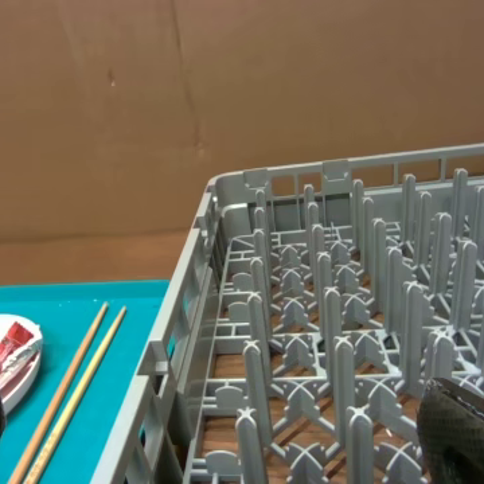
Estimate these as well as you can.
Looking at the wrist camera feed, what's the up/down separation between the thin wooden chopstick at (53, 409) and the gripper's pointing line, in meters? Round it. Reply in plain English. Aligning the fingers with the thin wooden chopstick at (53, 409), as seen in the wrist camera, takes a vertical move of 0.20 m down.
Depth to the thin wooden chopstick at (53, 409), please. Measure in meters. Round it. Reply in plain English. The camera's distance to the thin wooden chopstick at (53, 409) comes out to 0.35 m.
You're trying to reach the thin wooden chopstick at (53, 409). Move left or right? Reply in plain English. Relative to the gripper, the thin wooden chopstick at (53, 409) is on the left.
